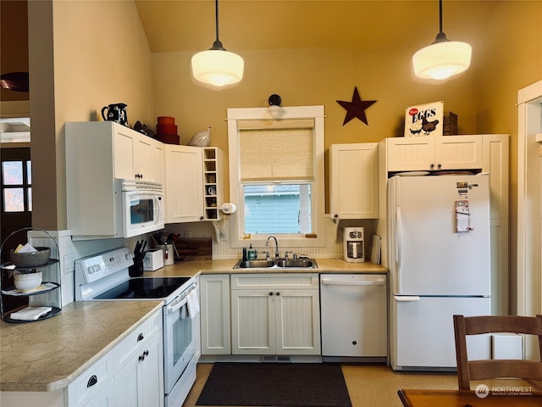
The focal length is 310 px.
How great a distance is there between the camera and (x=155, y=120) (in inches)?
140

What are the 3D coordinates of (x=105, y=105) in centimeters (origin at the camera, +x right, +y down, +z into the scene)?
(-136, -80, 258)

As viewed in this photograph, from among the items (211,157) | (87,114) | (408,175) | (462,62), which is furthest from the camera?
(211,157)

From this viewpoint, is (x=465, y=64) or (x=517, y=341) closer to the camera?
(x=465, y=64)

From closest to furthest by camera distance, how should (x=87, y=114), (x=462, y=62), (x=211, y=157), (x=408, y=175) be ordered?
(x=462, y=62) < (x=87, y=114) < (x=408, y=175) < (x=211, y=157)

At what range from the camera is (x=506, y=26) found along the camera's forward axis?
2.86 meters

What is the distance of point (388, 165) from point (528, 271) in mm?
1432

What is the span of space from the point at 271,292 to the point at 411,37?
2.99 metres

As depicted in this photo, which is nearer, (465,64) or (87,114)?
(465,64)

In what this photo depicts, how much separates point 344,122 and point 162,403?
300 cm

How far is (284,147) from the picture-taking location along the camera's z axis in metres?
3.52

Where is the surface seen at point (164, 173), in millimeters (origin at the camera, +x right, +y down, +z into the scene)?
(-1030, -291, 3051)

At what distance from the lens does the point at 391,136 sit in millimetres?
3418

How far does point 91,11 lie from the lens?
240 centimetres

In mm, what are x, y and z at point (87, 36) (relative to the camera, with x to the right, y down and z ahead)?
(-1373, -1246, 2357)

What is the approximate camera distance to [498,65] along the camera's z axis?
2965mm

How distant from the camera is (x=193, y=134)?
11.6ft

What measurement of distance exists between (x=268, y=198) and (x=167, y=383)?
6.82ft

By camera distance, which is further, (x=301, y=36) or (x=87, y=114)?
(x=301, y=36)

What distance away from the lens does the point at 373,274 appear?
2.88 metres

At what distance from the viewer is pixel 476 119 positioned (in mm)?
3340

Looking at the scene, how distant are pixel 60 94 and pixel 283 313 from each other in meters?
2.45

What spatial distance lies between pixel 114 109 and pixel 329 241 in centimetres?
239
